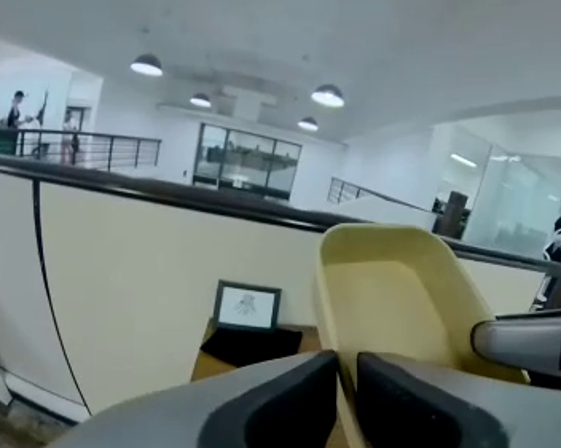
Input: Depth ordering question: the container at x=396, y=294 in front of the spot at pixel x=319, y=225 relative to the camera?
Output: yep
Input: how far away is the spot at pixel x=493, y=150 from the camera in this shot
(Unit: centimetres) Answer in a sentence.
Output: The spot at pixel x=493, y=150 appears at a camera distance of 284.0 cm.
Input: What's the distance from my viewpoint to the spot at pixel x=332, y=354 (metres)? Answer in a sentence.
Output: The z-distance from the camera to the spot at pixel x=332, y=354 is 0.100 m.
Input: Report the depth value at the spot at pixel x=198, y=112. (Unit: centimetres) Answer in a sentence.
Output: The camera is separated from the spot at pixel x=198, y=112 by 569.1 cm.
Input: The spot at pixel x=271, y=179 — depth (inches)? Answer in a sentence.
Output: From the viewpoint of this photo, the spot at pixel x=271, y=179 is 236.9 in away.
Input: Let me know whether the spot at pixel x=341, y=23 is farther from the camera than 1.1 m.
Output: yep
